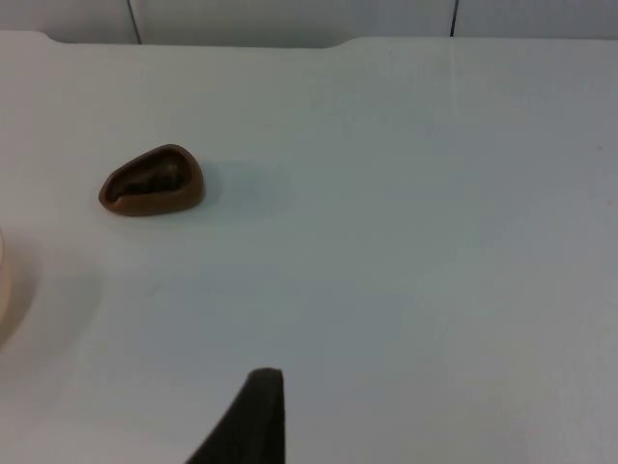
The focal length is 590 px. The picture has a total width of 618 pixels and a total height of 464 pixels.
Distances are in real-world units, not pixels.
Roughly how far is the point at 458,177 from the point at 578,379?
0.723 ft

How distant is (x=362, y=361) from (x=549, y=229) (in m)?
0.212

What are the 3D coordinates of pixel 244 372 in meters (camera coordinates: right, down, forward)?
(-0.046, 0.091, 0.432)

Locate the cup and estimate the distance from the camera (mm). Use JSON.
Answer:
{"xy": [153, 182], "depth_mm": 534}

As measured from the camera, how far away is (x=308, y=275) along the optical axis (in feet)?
1.609

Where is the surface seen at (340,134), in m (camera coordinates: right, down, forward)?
(0.034, -0.119, 0.612)

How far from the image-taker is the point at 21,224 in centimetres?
54.3

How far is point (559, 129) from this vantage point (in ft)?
1.981

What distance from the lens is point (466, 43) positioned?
71.6cm

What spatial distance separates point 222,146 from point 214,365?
0.257 metres

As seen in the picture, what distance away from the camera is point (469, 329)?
44.9 centimetres

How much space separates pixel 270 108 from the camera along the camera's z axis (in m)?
0.646

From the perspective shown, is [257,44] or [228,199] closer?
[228,199]

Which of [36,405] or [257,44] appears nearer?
[36,405]

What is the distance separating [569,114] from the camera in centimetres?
61.9

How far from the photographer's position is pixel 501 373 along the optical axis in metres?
0.424

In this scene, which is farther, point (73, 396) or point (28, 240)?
point (28, 240)

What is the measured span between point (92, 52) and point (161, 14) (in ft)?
0.323
